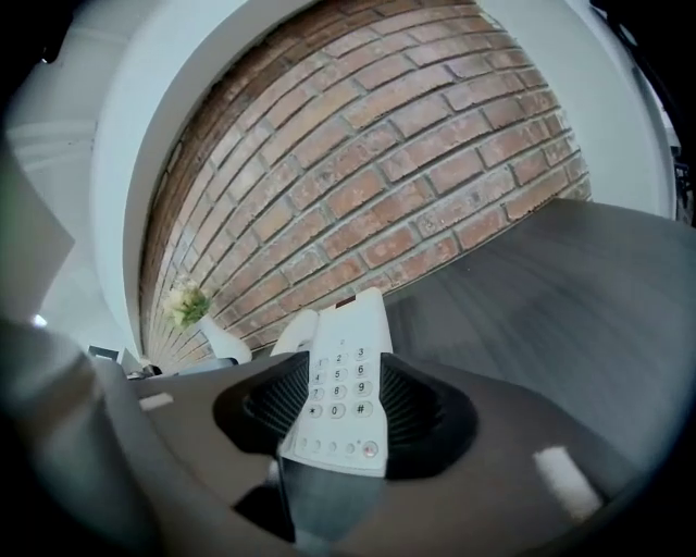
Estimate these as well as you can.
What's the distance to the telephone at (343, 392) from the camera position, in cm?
14.5 centimeters.

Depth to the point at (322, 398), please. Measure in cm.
15.0 centimeters.

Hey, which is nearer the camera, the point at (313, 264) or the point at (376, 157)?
The point at (376, 157).

